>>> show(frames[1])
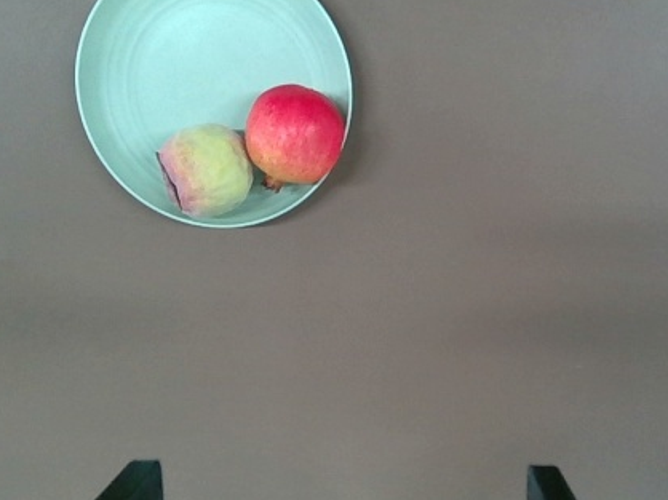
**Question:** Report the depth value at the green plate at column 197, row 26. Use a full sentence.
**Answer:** The green plate at column 197, row 26 appears at a camera distance of 20.7 in.

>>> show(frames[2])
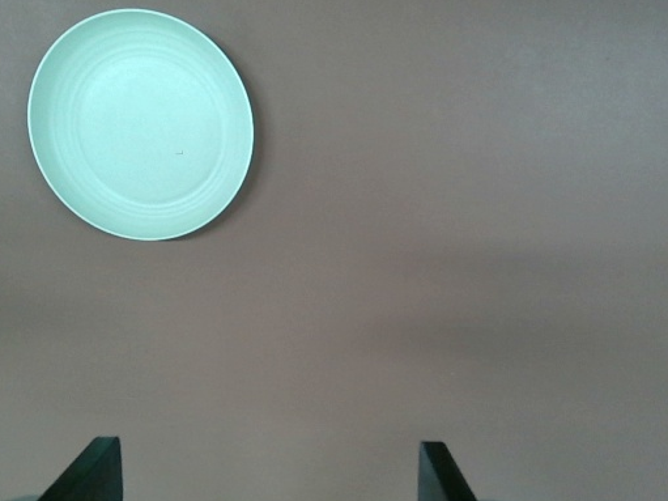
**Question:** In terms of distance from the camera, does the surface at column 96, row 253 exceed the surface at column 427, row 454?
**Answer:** yes

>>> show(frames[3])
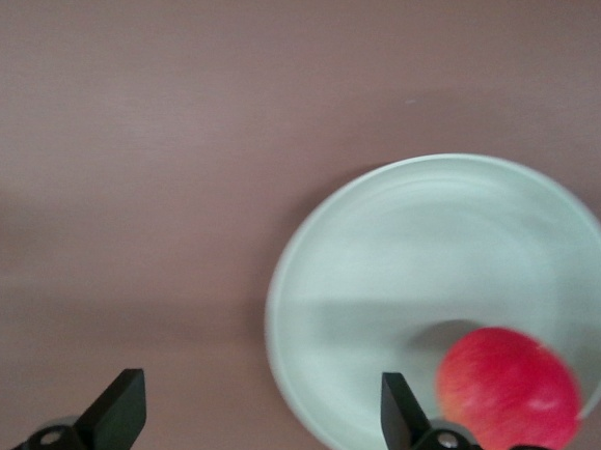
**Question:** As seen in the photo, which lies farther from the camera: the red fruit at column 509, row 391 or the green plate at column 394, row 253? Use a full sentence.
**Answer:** From the camera's viewpoint, the farther of the red fruit at column 509, row 391 and the green plate at column 394, row 253 is the green plate.

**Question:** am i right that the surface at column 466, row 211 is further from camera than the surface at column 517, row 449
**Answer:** yes

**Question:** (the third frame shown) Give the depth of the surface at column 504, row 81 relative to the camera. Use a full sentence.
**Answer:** The surface at column 504, row 81 is at a depth of 10.2 in.

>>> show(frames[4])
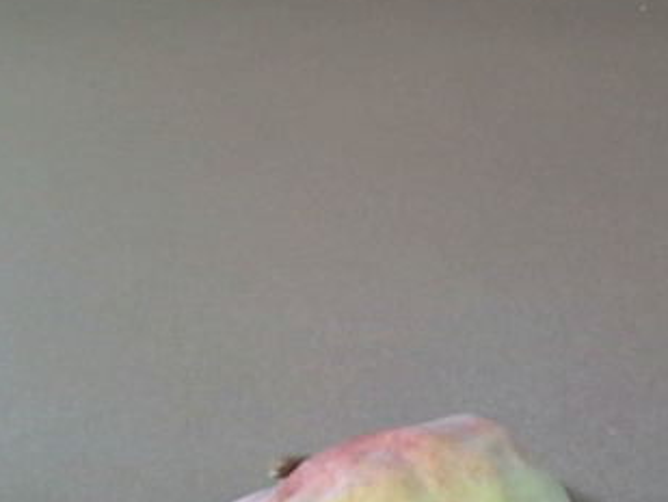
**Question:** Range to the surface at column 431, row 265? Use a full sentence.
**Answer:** From the viewpoint of this photo, the surface at column 431, row 265 is 9.4 in away.

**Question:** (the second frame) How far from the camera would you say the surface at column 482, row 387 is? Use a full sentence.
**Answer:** The picture puts the surface at column 482, row 387 at a depth of 23.3 in.

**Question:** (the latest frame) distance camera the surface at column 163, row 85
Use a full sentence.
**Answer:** The surface at column 163, row 85 appears at a camera distance of 12.5 in.

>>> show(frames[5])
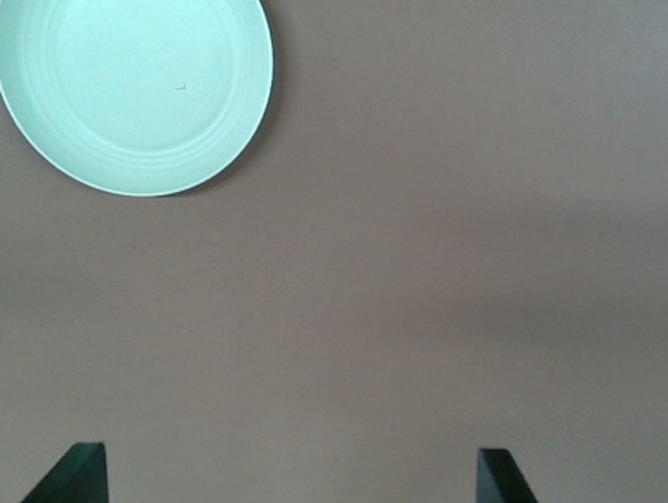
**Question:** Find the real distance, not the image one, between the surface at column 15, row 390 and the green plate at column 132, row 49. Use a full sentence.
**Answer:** The distance from the surface at column 15, row 390 to the green plate at column 132, row 49 is 13.5 in.

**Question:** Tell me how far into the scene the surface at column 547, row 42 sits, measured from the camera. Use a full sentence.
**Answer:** Looking through the camera, the surface at column 547, row 42 is about 20.3 in away.

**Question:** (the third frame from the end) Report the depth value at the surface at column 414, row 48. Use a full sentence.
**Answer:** The picture puts the surface at column 414, row 48 at a depth of 10.3 in.

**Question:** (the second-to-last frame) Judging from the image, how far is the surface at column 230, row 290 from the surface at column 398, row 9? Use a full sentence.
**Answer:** Measured in 3D, the distance from the surface at column 230, row 290 to the surface at column 398, row 9 is 4.5 in.

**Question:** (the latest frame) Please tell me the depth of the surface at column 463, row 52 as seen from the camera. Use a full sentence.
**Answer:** The camera sees the surface at column 463, row 52 at a depth of 20.4 in.

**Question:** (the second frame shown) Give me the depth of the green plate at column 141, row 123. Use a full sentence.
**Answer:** The distance between the lens and the green plate at column 141, row 123 is 20.5 in.

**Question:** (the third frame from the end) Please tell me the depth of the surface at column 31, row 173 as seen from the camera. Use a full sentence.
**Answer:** The surface at column 31, row 173 appears at a camera distance of 11.5 in.

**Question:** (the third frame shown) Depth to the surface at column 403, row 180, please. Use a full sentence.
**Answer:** Measured from the camera, the surface at column 403, row 180 is 10.4 in away.

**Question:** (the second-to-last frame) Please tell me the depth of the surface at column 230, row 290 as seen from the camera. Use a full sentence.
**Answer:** The camera sees the surface at column 230, row 290 at a depth of 10.3 in.

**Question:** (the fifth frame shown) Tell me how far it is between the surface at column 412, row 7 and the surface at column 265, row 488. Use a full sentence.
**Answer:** The distance from the surface at column 412, row 7 to the surface at column 265, row 488 is 18.4 in.

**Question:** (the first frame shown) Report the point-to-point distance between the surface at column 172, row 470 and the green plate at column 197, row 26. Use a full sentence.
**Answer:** The surface at column 172, row 470 and the green plate at column 197, row 26 sit about 16.6 in from each other.

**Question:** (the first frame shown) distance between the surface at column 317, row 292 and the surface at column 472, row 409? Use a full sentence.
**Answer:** Taking depth into account, the surface at column 317, row 292 and the surface at column 472, row 409 are 7.3 in apart.

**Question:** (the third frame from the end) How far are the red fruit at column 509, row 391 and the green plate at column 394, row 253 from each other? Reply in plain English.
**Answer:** Straight-line distance, the red fruit at column 509, row 391 to the green plate at column 394, row 253: 4.1 in.

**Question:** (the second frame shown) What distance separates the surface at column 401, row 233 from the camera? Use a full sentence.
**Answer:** The z-distance from the camera to the surface at column 401, row 233 is 21.9 in.

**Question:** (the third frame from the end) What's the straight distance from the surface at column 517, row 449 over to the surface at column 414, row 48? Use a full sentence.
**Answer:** The vector from the surface at column 517, row 449 to the surface at column 414, row 48 has a length of 9.3 in.

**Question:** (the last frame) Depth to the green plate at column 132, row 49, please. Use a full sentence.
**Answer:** The green plate at column 132, row 49 sits 20.5 in from the camera.

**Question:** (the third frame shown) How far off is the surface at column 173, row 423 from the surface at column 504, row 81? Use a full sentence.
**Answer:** The surface at column 504, row 81 and the surface at column 173, row 423 are 13.6 in apart.

